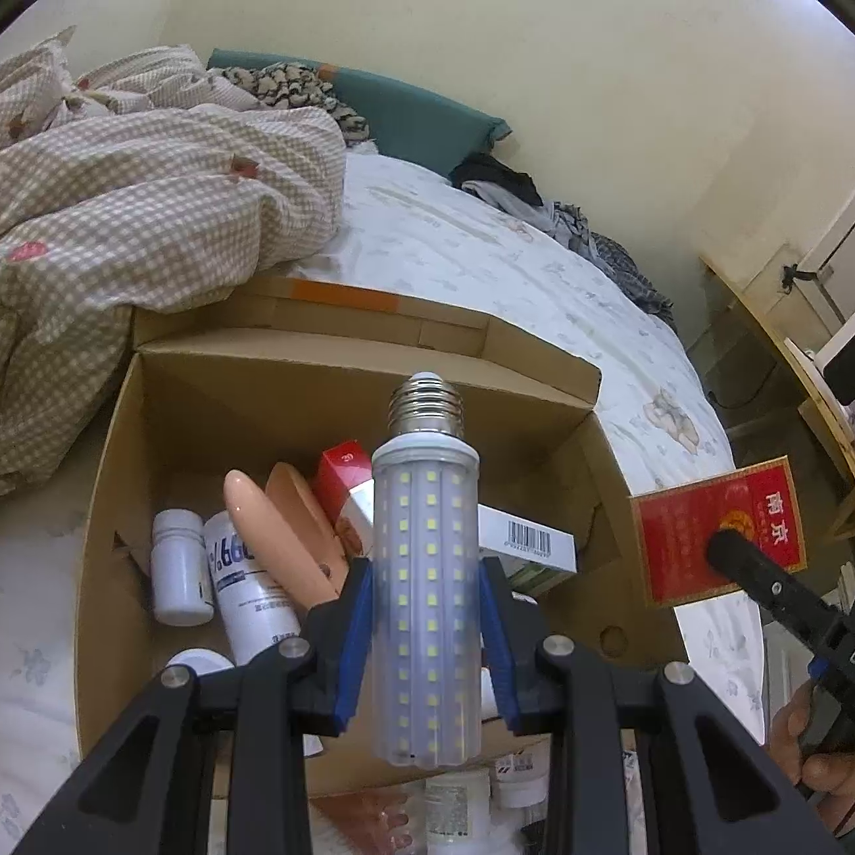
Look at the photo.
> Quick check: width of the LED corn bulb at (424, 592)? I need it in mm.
I'd say 30 mm.
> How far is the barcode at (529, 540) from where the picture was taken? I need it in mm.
The depth is 235 mm.
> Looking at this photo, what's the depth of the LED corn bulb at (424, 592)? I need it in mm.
102 mm.
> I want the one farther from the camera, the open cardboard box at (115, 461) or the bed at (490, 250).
The bed is the more distant one.
